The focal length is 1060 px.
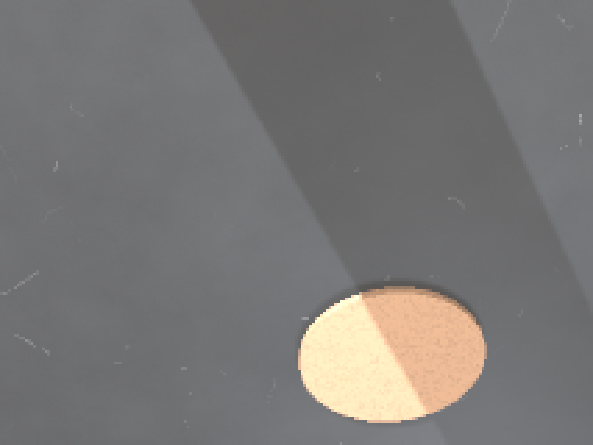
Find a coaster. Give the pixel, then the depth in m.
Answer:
(391, 354), 0.538 m

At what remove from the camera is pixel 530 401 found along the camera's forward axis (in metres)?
0.57

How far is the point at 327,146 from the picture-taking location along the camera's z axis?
46.1 cm

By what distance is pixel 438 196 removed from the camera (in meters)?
0.48

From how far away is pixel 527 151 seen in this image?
18.34 inches
